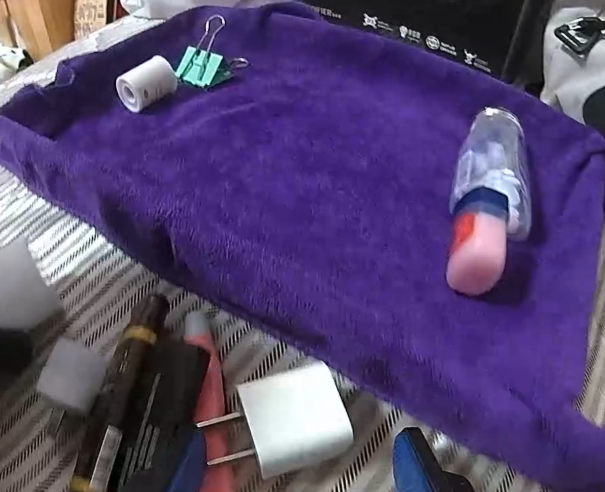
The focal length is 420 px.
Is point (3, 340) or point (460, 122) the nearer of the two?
point (3, 340)

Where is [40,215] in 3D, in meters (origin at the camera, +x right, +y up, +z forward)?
(-0.144, 0.023, 0.198)

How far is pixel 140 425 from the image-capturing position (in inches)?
4.32

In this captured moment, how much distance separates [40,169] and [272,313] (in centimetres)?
15.3

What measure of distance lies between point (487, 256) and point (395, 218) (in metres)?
0.056

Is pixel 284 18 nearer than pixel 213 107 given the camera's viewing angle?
No

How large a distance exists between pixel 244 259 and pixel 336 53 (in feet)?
0.692

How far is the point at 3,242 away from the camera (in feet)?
0.611

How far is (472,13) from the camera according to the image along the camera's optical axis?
27.9 centimetres

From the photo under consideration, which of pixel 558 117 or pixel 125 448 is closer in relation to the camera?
pixel 125 448

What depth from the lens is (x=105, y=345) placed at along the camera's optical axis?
0.482 feet

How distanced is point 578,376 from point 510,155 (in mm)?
109

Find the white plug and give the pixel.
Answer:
(293,417)

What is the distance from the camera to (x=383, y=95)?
26.1 centimetres

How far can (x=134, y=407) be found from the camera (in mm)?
114

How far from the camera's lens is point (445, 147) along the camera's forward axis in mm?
227

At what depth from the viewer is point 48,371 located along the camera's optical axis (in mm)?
117

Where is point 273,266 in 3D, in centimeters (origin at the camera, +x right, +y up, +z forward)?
(-0.9, -0.6, 12.5)
